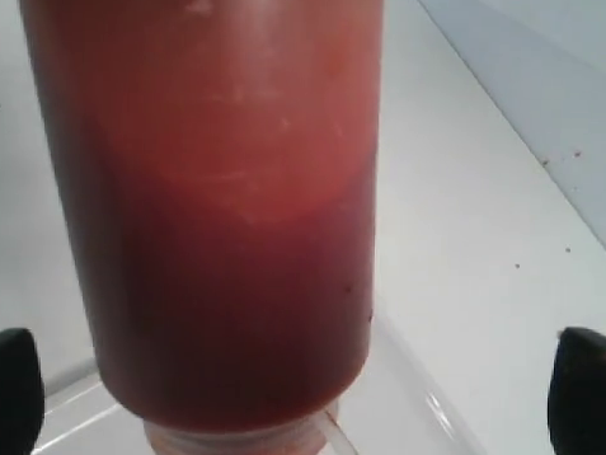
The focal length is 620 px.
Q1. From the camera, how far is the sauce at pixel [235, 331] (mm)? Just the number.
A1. 96

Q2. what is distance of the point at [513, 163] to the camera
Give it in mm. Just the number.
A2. 502

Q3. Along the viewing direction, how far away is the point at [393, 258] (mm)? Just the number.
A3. 412

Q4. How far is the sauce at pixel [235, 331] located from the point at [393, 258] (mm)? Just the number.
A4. 324

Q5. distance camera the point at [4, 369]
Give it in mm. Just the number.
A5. 106

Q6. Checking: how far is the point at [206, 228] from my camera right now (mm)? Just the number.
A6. 87

